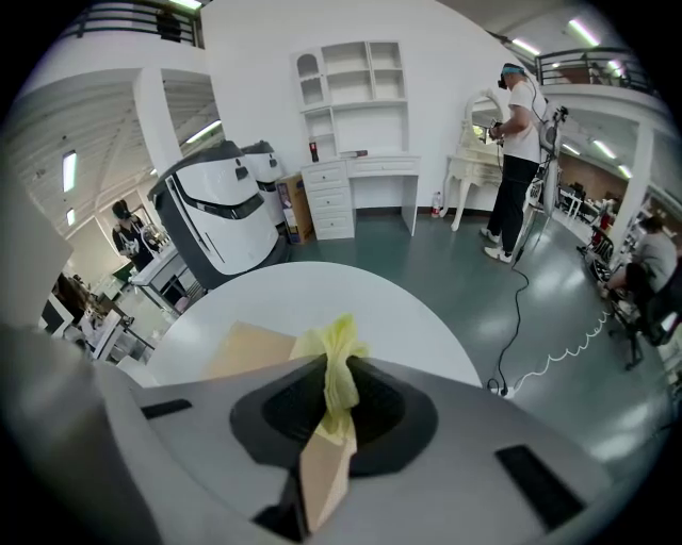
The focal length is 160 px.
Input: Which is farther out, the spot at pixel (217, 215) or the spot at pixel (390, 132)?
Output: the spot at pixel (390, 132)
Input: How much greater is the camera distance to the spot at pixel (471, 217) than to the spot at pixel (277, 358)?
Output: 161 cm
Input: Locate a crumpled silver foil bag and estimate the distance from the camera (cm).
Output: no crumpled silver foil bag in this image
